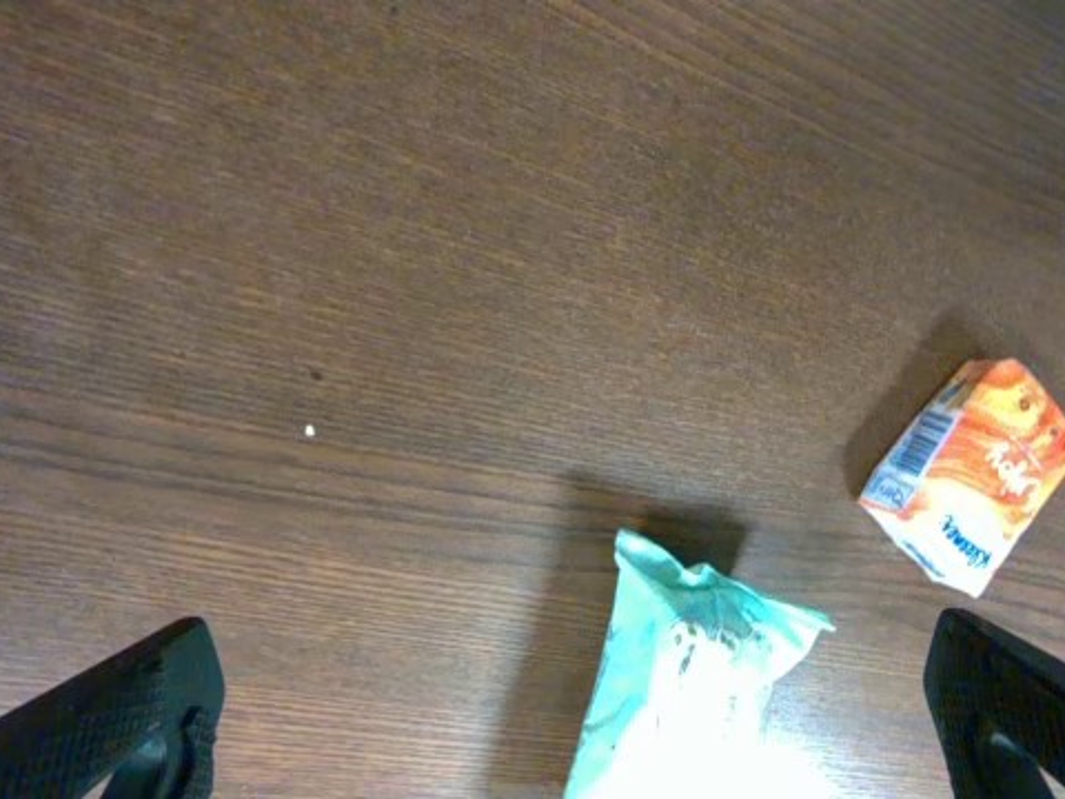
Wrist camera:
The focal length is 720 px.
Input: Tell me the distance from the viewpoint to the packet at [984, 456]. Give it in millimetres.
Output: Estimated at 258 millimetres.
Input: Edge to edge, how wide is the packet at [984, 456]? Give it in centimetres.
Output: About 5.6 centimetres.
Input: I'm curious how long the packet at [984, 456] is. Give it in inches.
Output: I'd guess 3.1 inches.
